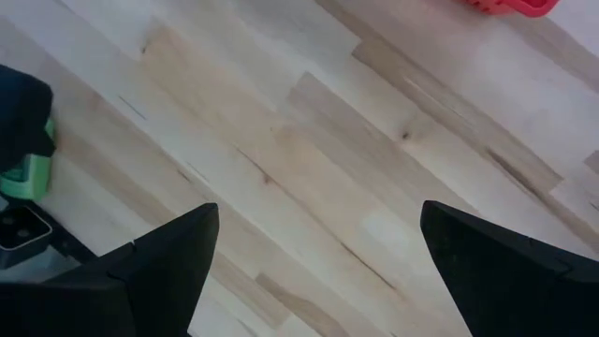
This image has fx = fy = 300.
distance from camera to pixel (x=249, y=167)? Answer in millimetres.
266 mm
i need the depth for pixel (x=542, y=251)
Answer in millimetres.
68 mm
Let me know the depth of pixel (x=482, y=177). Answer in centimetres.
23.6 cm
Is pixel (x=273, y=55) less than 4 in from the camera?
no
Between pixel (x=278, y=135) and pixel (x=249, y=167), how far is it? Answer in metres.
0.038 m
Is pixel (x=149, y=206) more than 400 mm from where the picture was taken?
no
